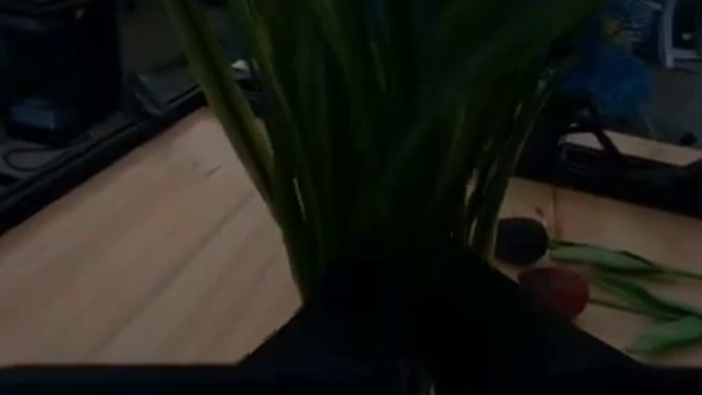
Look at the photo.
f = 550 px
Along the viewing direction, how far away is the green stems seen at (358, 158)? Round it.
That's 0.09m.
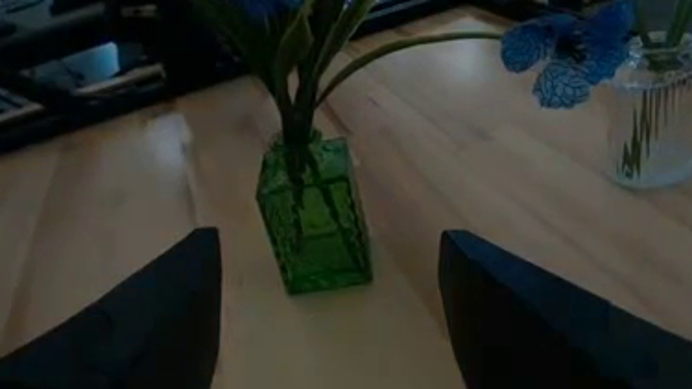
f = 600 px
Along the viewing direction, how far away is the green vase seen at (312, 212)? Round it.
That's 0.32m.
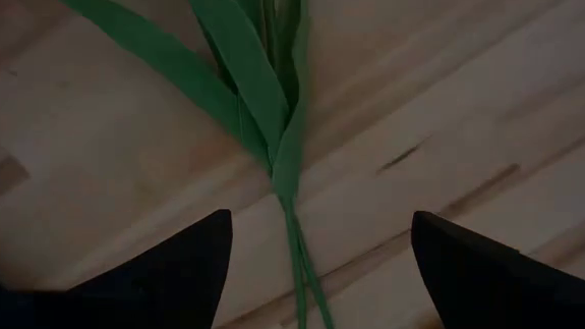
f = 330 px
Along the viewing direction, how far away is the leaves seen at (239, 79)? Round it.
That's 0.14m.
